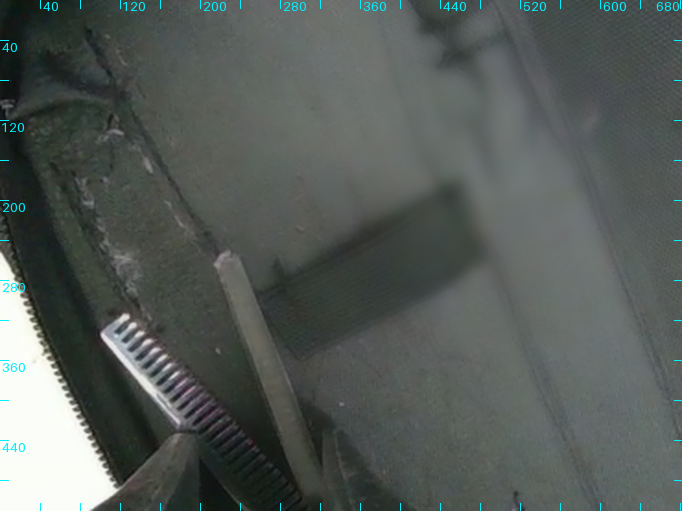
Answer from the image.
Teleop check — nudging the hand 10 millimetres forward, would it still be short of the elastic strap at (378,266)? Yes
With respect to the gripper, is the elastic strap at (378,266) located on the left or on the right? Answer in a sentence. From the hand's current position, the elastic strap at (378,266) is to the right.
